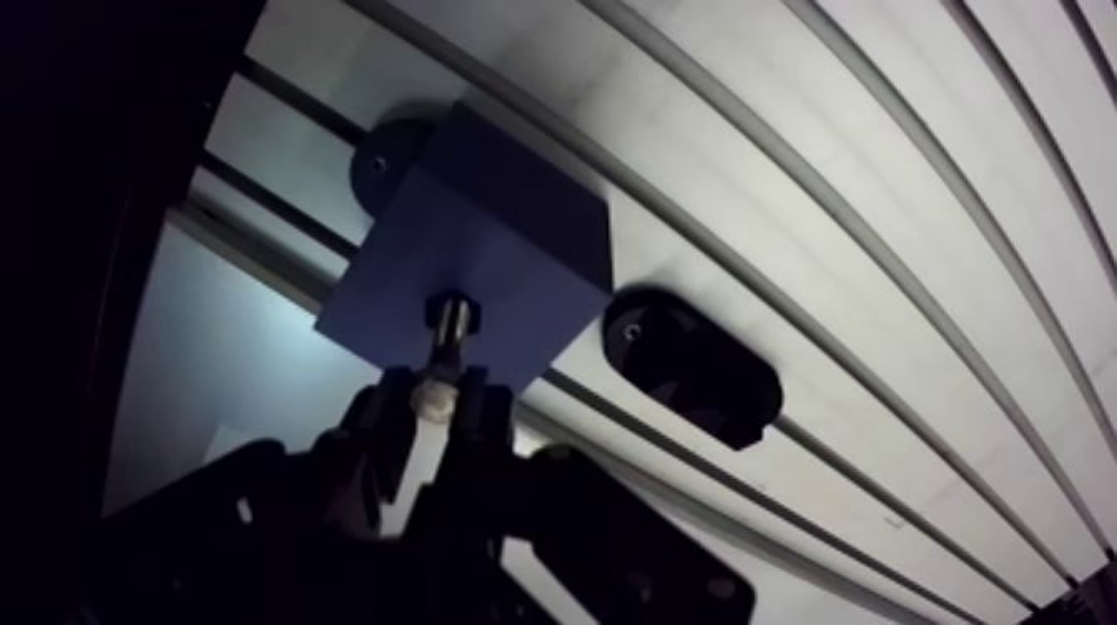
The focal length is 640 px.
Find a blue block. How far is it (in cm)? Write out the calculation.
Position in the image: (491, 231)
Opposite edges: (383, 212), (573, 337)
Apparent span = √((573 − 383)² + (337 − 212)²) = 227 px
Actual span ≈ 7.3 cm
Depth = focal length × actual span ÷ apparent span = 640 × 7.3 ÷ 227 = 20.6 cm
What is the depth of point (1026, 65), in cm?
19.9
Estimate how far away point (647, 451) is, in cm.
33.8
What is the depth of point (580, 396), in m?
0.32
